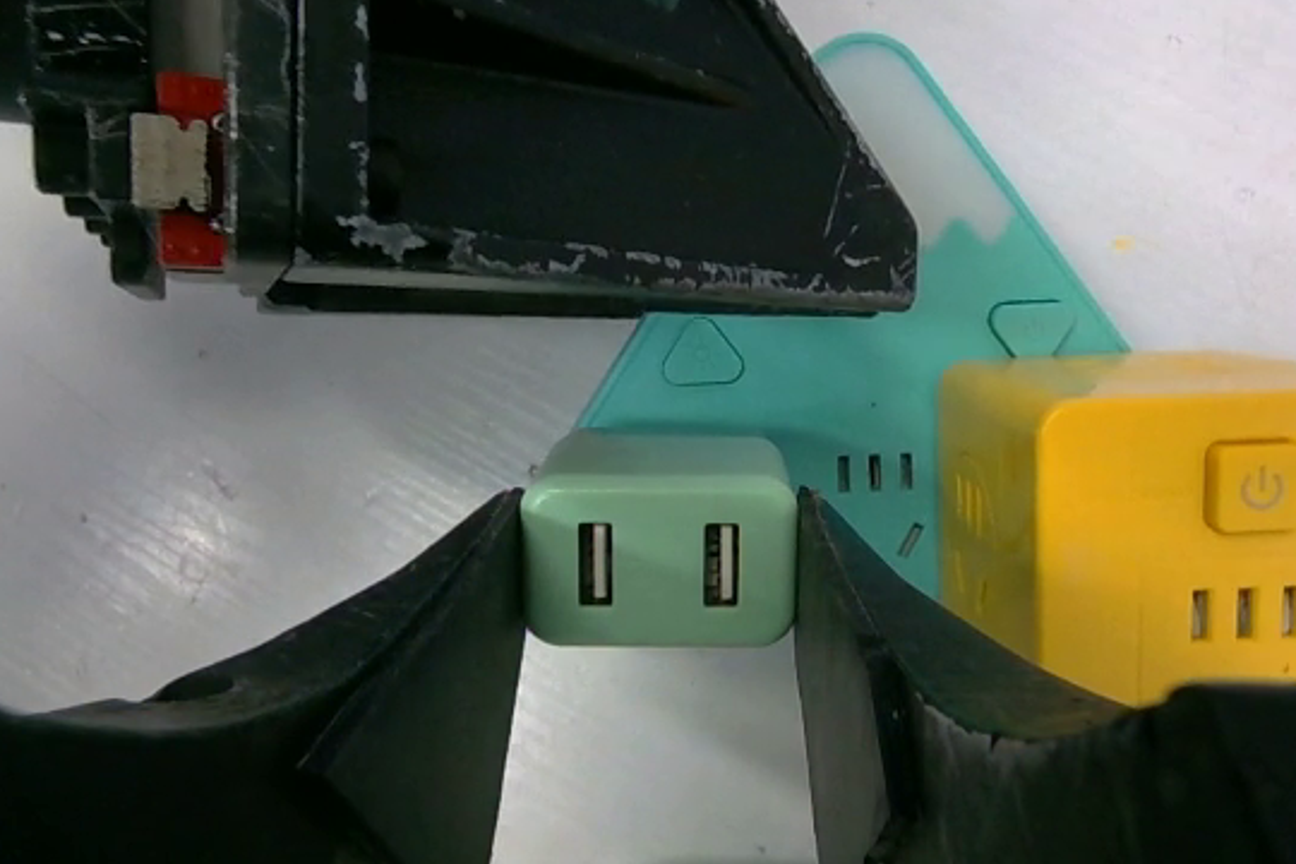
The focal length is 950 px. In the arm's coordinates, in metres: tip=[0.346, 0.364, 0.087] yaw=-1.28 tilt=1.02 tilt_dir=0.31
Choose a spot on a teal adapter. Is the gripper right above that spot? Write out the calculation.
Teal adapter: at (661, 538)
Where the gripper would land: (659, 520)
Gap right in the image ≈ 0.001 m
Gap up in the image ≈ -0.002 m
Image right, in the arm's axes = (cos(yaw), sin(yaw)) = (cos(-1.28), sin(-1.28)) = (0.287, -0.958)
Image up, in the arm's axes = (-sin(yaw), cos(yaw)) = (0.958, 0.287)
Move = gap right × image right + gap up × image up = 0.001 × (0.287, -0.958) + (-0.002) × (0.958, 0.287) = (-0.002, -0.002) m
New position = tip + move = (0.346, 0.364) + (-0.002, -0.002) = (0.344, 0.362) m
Distance to move = √((-0.002)² + (-0.002)²) = 0.003 m
Lined up (within 0.02 m)? 0.003 < 0.02, so yes
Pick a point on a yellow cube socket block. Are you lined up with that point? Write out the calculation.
Yellow cube socket block: at (1172, 517)
Where the gripper would land: (659, 520)
Gap right in the image ≈ 0.072 m
Gap up in the image ≈ 0.000 m
Image right, in the arm's axes = (cos(yaw), sin(yaw)) = (cos(-1.28), sin(-1.28)) = (0.287, -0.958)
Image up, in the arm's axes = (-sin(yaw), cos(yaw)) = (0.958, 0.287)
Move = gap right × image right + gap up × image up = 0.072 × (0.287, -0.958) + 0.000 × (0.958, 0.287) = (0.021, -0.069) m
New position = tip + move = (0.346, 0.364) + (0.021, -0.069) = (0.367, 0.295) m
Distance to move = √(0.021² + (-0.069)²) = 0.072 m
Lined up (within 0.02 m)? 0.072 ≥ 0.02, so no
